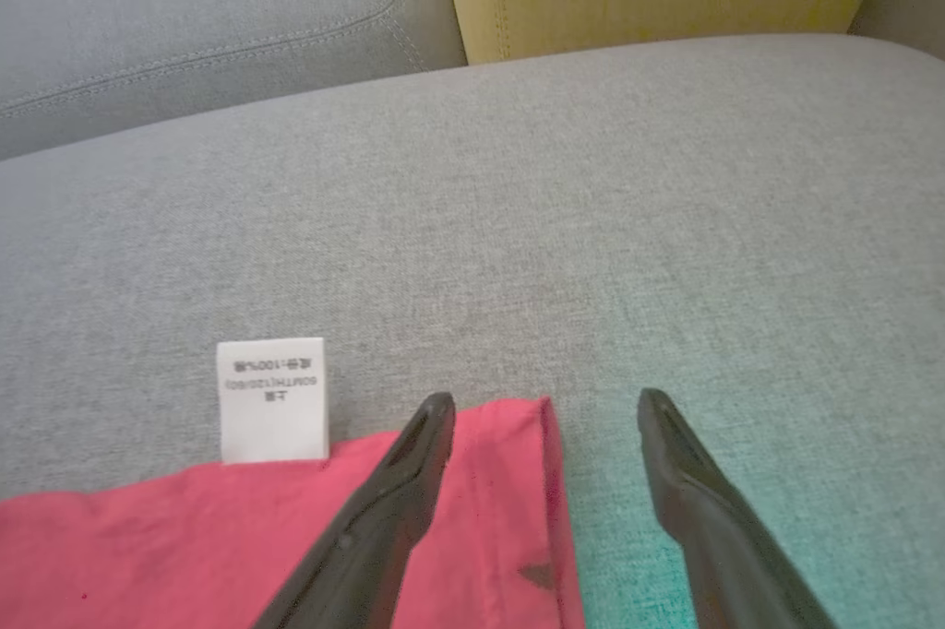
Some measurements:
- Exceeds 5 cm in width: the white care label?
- no
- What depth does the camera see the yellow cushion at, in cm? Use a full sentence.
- The yellow cushion is at a depth of 31.0 cm.
